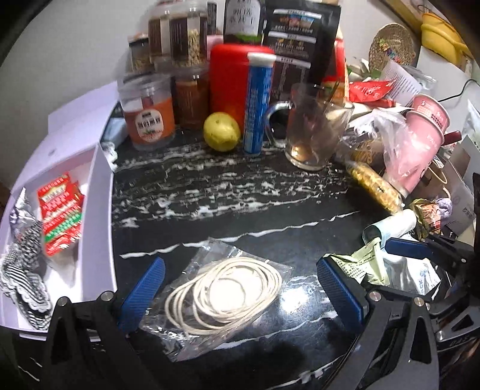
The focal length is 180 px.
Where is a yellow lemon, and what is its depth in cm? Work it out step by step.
Location: (222, 130)
Endpoints: (202, 132), (240, 132)
Span in the image = 240 - 202 = 38 px
Physical span ≈ 5.2 cm
Depth = focal length × physical span / span in the image = 180 × 5.2 / 38 = 24.6 cm
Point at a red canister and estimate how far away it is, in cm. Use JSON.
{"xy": [228, 84], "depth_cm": 22.3}
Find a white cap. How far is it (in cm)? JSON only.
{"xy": [261, 59], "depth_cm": 15.6}
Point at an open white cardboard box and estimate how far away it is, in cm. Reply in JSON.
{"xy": [99, 180], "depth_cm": 17.1}
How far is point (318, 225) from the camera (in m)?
0.20
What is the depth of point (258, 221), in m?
0.20
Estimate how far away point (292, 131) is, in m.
0.23
